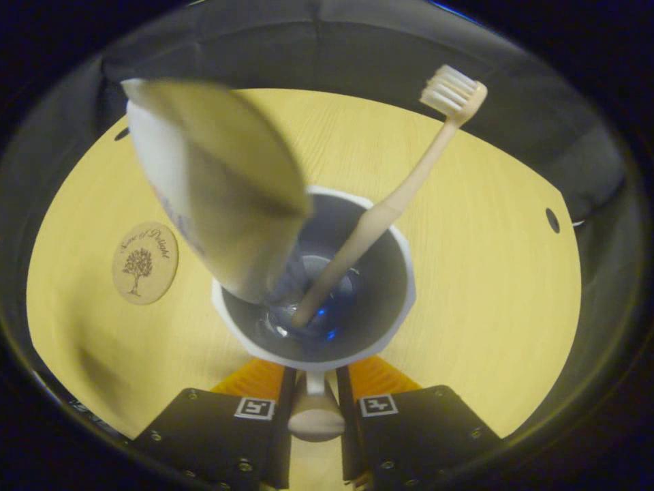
i need the depth for the coaster at pixel column 145, row 262
Answer in cm. -> 15.4 cm
How far does the desk at pixel column 490, row 273 lie from the point of view of this shot in cm? -> 18.8 cm
Say the depth of the toothbrush at pixel column 385, row 208. Answer in cm. -> 7.5 cm
What's the depth of pixel column 469, row 224 in this frame in cm? -> 20.7 cm
Is it the case that pixel column 396, row 152 is closer to the camera than pixel column 189, row 284? (Y/N) -> N
